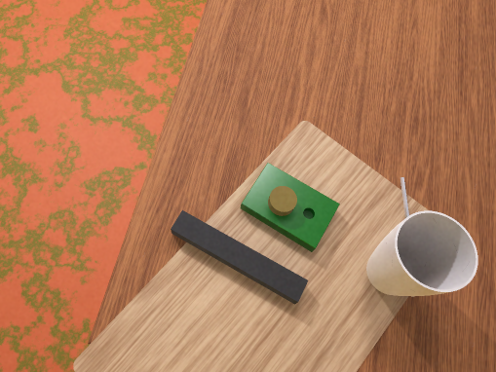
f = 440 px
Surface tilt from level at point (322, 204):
0 degrees
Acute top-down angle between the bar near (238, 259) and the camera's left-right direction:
28 degrees
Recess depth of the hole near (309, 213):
0.9 centimetres
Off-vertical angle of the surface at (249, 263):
90 degrees
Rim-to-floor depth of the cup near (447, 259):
9.9 centimetres
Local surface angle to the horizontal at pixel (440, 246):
85 degrees
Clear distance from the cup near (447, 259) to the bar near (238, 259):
6.4 centimetres
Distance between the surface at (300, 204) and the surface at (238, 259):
9.2 centimetres
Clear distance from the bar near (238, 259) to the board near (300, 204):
3.3 centimetres
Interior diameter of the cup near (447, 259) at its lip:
6.5 centimetres
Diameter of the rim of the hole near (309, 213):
1.2 centimetres
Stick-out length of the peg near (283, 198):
1.4 centimetres
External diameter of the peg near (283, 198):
2.9 centimetres
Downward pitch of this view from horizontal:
69 degrees
